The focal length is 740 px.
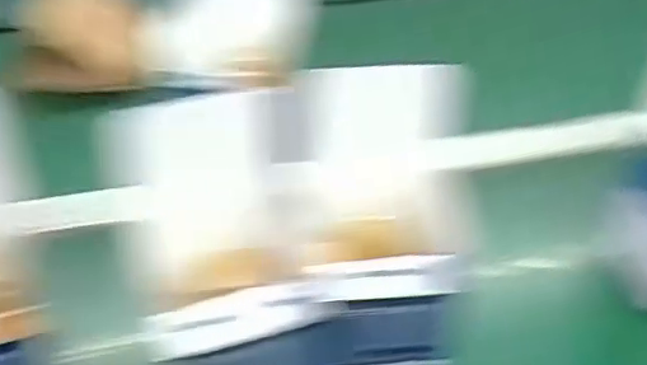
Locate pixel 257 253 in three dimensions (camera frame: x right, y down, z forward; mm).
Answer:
(-38, 41, 425)

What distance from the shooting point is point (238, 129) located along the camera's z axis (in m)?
0.414

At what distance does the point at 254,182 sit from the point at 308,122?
46 millimetres

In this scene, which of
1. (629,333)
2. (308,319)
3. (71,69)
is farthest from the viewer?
(71,69)

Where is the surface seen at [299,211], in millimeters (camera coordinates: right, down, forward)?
(-14, 17, 430)

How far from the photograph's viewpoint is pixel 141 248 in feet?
1.335

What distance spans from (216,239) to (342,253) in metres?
0.075

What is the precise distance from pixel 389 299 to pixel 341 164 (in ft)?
0.273

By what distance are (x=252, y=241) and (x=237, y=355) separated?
6.4cm

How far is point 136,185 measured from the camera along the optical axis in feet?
1.324

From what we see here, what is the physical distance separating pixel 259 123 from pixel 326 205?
2.41 inches

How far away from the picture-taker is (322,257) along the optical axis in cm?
43.5

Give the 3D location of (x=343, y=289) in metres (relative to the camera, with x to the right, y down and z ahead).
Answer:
(0.011, 0.060, 0.410)

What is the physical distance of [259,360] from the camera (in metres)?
0.413

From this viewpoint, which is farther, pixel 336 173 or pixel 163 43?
pixel 163 43

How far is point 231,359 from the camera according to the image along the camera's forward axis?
15.96 inches

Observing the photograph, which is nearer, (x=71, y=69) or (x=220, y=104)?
(x=220, y=104)

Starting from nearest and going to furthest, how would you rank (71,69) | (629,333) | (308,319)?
(308,319), (629,333), (71,69)

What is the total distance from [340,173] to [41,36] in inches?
14.01

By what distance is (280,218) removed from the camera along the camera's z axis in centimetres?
42.8

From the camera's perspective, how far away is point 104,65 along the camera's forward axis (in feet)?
2.200

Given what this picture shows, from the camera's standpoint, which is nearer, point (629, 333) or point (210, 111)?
point (210, 111)

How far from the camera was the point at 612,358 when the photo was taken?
583 millimetres
